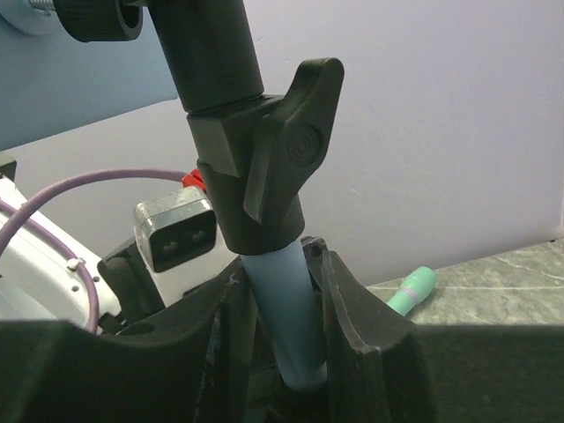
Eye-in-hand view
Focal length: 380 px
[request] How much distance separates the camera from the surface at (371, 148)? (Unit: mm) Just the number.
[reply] 638
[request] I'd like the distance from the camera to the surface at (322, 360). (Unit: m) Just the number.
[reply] 0.126
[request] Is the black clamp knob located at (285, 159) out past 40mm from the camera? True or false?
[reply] True
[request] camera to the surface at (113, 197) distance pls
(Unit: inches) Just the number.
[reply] 27.2
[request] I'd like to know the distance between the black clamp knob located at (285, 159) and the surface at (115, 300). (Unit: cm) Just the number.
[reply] 28.3
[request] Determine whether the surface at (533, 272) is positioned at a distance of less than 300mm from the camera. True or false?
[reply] False
